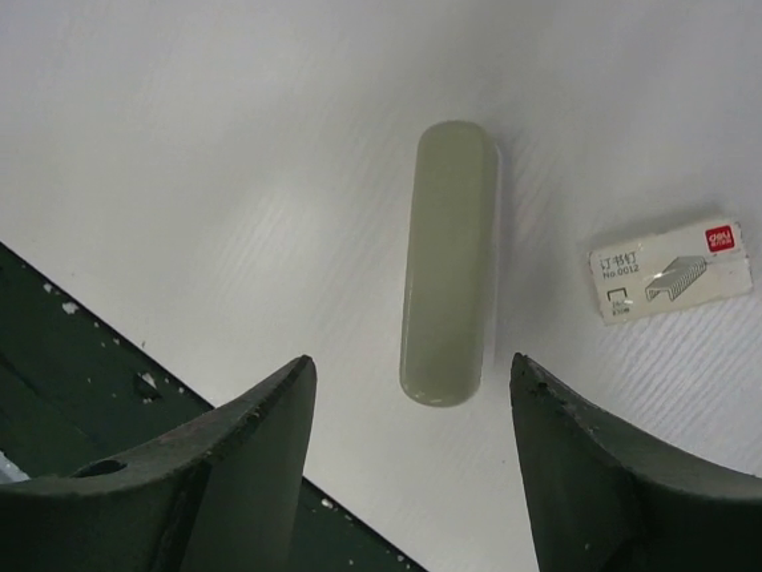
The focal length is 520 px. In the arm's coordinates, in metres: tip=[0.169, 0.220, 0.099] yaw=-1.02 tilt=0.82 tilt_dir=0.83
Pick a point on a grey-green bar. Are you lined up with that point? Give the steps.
Grey-green bar: pixel (450, 280)
Spot straight below the gripper: (443, 344)
Error right in the image ≈ 0.001 m
Error up in the image ≈ 0.023 m
Image right, in the arm's axes = (cos(yaw), sin(yaw)) = (cos(-1.02), sin(-1.02)) = (0.523, -0.852)
Image up, in the arm's axes = (-sin(yaw), cos(yaw)) = (0.852, 0.523)
Move = error right · image right + error up · image up = 0.001 · (0.523, -0.852) + 0.023 · (0.852, 0.523) = (0.020, 0.011) m
New position = tip + move = (0.169, 0.220) + (0.020, 0.011) = (0.189, 0.231) m
Length of the move = √(0.020² + 0.011²) = 0.023 m
Lined up (within 0.02 m)? 0.023 ≥ 0.02, so no
